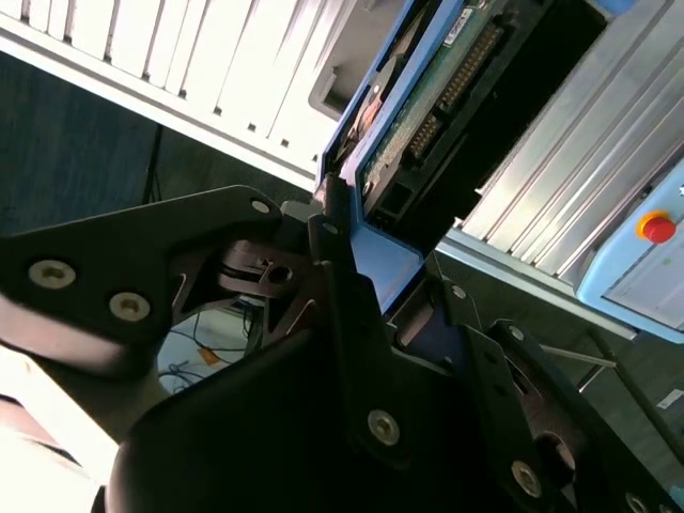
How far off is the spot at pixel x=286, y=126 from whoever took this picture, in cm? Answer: 47 centimeters
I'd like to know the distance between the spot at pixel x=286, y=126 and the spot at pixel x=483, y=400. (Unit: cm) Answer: 43 centimeters
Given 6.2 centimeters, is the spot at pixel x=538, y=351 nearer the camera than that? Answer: no
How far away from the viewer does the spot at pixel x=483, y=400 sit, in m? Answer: 0.09 meters
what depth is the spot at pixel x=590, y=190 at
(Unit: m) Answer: 0.50 meters
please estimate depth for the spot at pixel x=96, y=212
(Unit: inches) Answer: 57 inches
